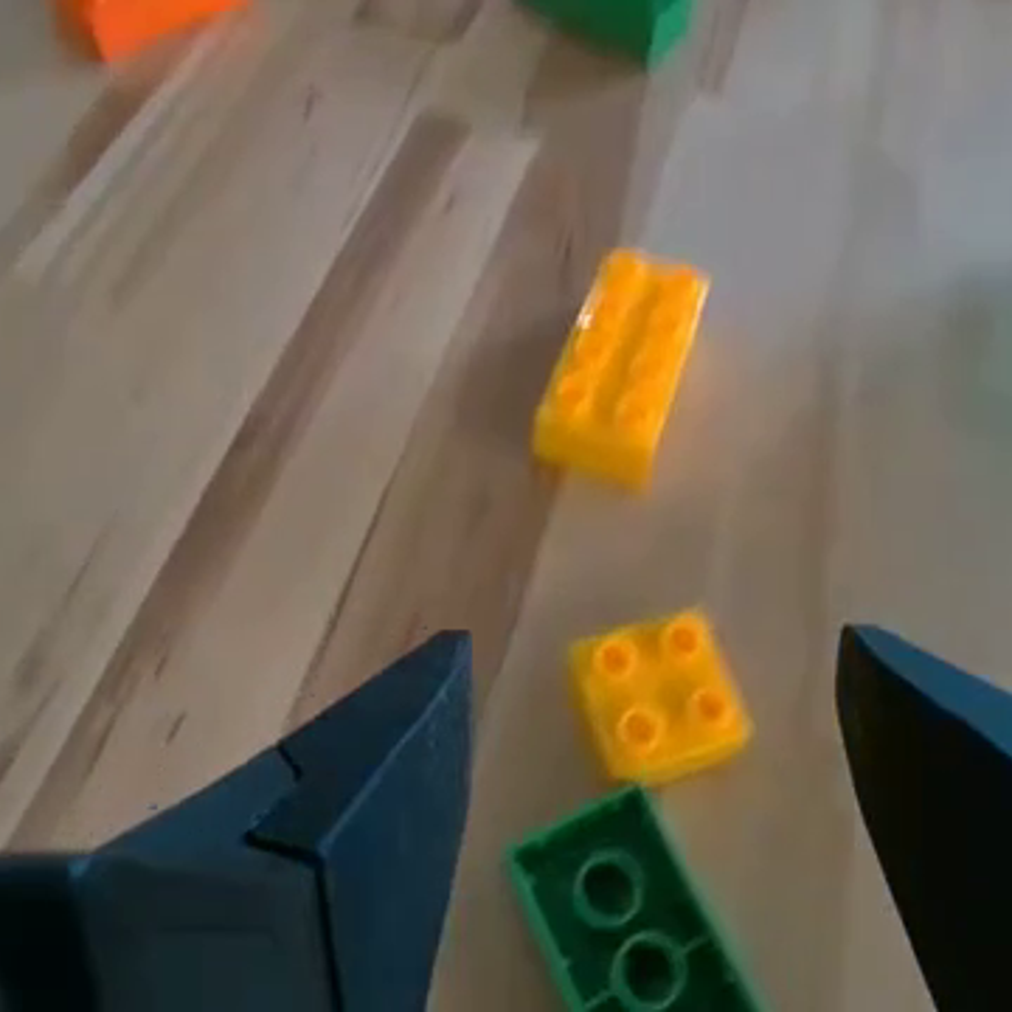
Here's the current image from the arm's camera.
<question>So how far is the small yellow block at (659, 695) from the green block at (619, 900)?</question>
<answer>Straight line: 4.3 cm.</answer>
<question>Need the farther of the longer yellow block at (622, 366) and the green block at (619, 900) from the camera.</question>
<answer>My answer is the longer yellow block.</answer>
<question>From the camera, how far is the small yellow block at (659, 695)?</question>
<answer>Roughly 20.0 cm.</answer>
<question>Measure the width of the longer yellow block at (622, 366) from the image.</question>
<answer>3.3 cm wide.</answer>
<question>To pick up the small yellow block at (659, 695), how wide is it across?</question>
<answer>Probably around 3.6 cm.</answer>
